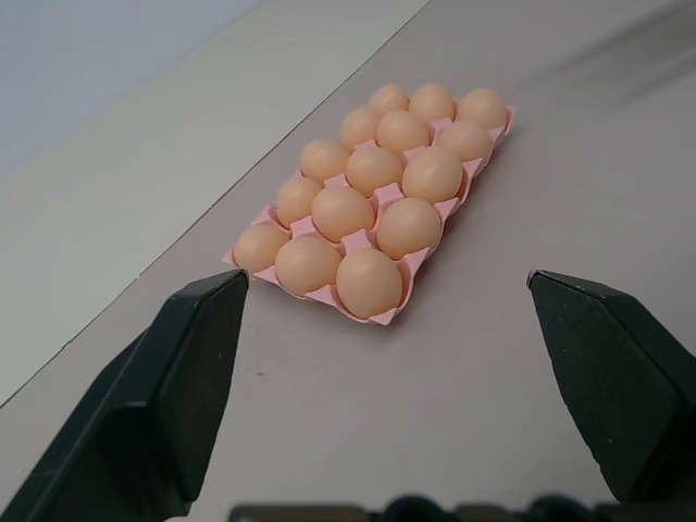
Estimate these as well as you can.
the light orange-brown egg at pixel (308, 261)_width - 1.6 in
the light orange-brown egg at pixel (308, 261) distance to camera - 10.2 in
